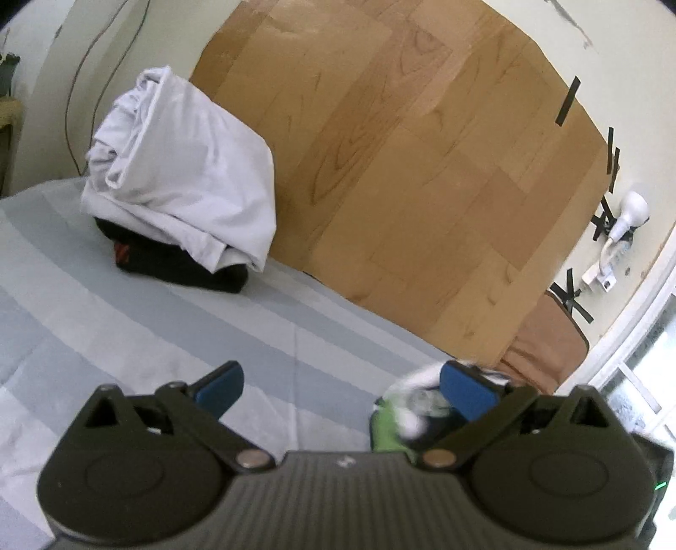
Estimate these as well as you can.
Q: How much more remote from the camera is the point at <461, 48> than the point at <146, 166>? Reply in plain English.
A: By about 13.6 cm.
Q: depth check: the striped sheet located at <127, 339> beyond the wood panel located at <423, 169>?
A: no
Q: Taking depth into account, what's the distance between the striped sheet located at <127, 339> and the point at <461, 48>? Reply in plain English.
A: Roughly 58.1 cm.
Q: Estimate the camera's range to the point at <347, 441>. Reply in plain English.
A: 25.9 cm from the camera.
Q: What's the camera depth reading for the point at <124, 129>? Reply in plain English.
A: Approximately 22.1 cm.
